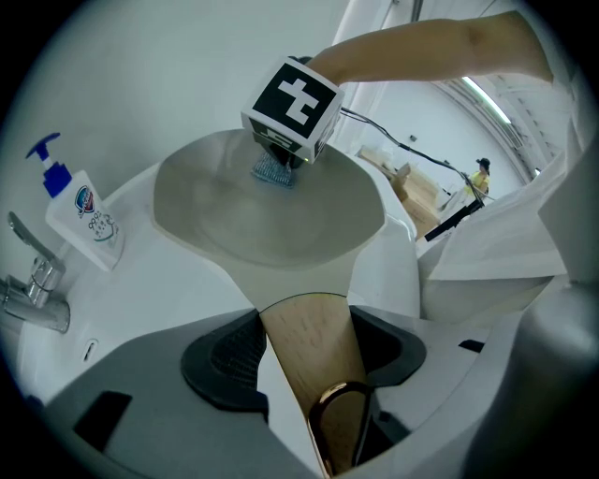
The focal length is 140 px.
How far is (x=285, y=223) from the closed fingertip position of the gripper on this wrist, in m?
0.155

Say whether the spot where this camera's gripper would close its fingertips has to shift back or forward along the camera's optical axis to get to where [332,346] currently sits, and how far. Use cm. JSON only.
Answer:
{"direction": "back", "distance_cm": 4.6}

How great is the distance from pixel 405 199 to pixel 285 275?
1.827 metres

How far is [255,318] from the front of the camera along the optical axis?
70mm

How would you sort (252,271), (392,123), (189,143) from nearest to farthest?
1. (252,271)
2. (189,143)
3. (392,123)

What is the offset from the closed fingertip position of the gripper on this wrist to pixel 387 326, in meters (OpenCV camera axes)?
(0.034, -0.011, -0.054)

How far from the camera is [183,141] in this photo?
0.272 m

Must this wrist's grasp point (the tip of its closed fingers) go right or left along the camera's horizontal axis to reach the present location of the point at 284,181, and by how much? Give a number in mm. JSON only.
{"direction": "left", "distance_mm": 45}

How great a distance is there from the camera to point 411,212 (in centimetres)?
142.2

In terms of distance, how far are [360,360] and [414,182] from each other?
2.292 m

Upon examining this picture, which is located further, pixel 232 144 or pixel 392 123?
pixel 392 123

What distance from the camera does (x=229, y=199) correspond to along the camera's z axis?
227 millimetres

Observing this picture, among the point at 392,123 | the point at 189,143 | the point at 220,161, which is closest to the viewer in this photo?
the point at 189,143

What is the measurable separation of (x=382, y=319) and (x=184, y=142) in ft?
1.719

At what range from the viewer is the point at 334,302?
7.8 cm

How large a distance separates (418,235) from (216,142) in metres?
2.122

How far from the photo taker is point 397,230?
0.288 metres

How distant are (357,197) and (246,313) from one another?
22.1 centimetres

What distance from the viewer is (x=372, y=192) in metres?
0.200

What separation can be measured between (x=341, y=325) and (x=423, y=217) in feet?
6.343

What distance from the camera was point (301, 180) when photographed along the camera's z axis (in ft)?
0.939

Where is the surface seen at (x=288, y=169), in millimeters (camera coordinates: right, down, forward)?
(-29, -144, 276)

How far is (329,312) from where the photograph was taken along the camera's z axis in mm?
74

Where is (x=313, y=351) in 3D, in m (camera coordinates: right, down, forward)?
(0.006, 0.059, 0.062)

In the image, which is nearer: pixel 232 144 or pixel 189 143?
pixel 189 143

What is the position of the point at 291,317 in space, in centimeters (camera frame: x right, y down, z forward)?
(-0.7, 4.9, 8.1)

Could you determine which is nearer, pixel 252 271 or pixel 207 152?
pixel 252 271
